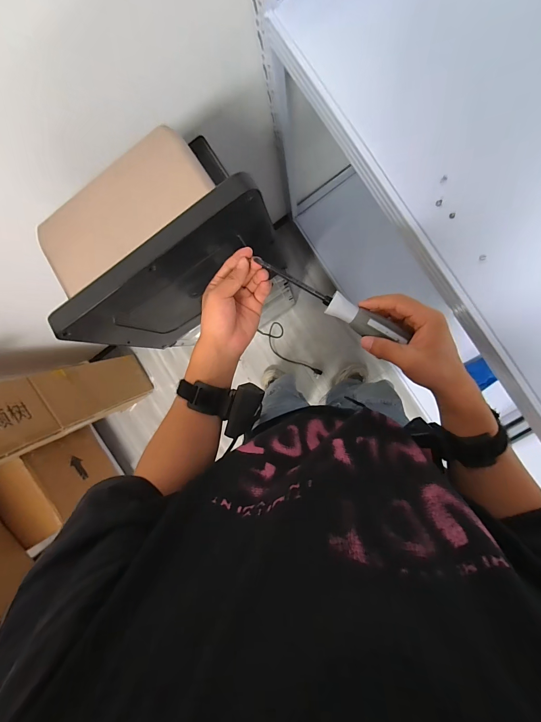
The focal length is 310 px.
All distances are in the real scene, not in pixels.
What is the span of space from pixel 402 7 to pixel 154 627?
1.029 m

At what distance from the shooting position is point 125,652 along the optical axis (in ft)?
0.578

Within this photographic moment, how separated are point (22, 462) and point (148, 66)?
45.48 inches

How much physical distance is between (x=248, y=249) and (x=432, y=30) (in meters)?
0.687

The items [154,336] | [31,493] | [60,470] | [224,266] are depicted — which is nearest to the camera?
[224,266]

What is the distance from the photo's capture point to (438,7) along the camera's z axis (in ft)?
1.927

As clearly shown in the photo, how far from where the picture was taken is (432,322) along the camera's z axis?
30.8cm

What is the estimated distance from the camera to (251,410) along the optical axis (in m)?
0.389

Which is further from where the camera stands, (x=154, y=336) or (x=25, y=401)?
(x=25, y=401)

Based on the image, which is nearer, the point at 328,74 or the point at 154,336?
the point at 154,336

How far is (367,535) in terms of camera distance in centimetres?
23.5

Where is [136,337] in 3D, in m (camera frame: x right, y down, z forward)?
(-0.246, -0.043, 0.559)

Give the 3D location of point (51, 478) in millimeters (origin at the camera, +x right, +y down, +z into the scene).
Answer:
(-822, 439, 1146)

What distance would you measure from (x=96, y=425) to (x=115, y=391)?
1.086ft

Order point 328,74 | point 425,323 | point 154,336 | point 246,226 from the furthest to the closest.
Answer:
point 328,74 → point 154,336 → point 246,226 → point 425,323

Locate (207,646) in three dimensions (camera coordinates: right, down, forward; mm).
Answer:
(-36, 163, 174)

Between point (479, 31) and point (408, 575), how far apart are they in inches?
34.84

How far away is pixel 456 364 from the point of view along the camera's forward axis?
0.318m

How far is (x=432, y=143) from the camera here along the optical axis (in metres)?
0.691

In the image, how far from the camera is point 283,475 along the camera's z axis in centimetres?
32.0

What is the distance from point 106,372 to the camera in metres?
1.206

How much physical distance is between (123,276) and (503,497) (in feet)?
1.649

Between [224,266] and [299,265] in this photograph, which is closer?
[224,266]
